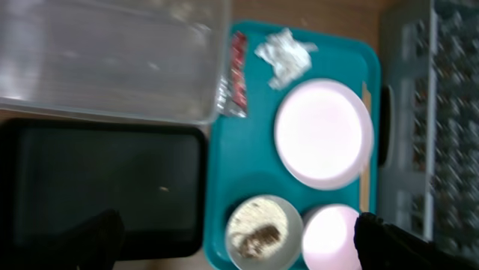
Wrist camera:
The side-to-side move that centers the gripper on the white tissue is 74 millimetres right.
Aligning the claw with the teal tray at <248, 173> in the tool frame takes 15 millimetres right and 164 millimetres down.
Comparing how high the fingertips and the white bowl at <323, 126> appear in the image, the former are lower.
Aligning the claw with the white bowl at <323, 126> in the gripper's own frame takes 150 millimetres right and 105 millimetres down.
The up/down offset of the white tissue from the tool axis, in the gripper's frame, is 18 millimetres up.
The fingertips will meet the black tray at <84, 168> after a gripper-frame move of 229 millimetres left, 126 millimetres down and 225 millimetres forward.
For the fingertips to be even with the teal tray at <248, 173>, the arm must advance 267 millimetres.
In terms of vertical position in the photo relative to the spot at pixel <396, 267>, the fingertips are further up.
